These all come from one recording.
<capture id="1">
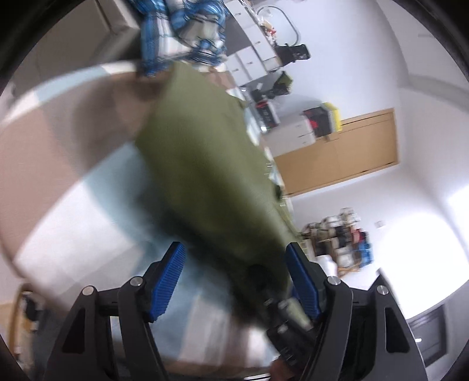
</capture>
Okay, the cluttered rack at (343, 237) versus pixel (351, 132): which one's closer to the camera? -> Closer: the cluttered rack at (343, 237)
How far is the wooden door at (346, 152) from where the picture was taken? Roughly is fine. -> That's 210 cm.
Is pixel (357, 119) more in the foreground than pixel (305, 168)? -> Yep
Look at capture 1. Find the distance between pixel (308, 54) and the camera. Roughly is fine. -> Depth: 118 cm.
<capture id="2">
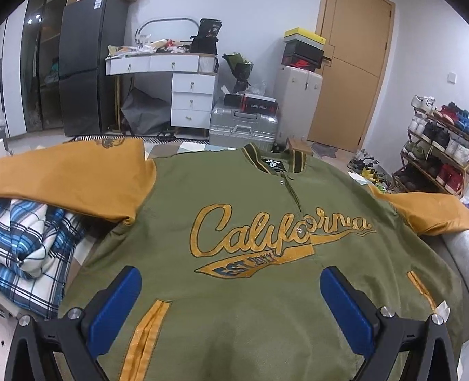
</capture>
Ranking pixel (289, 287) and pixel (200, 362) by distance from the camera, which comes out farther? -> I think pixel (289, 287).
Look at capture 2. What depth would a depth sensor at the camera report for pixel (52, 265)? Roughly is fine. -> The camera is 15 cm from pixel (52, 265).
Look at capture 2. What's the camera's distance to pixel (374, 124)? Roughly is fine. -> Its depth is about 208 cm.
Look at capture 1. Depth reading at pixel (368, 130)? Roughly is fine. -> 180 cm or so.
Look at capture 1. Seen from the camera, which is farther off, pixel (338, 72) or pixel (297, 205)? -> The farther one is pixel (297, 205).
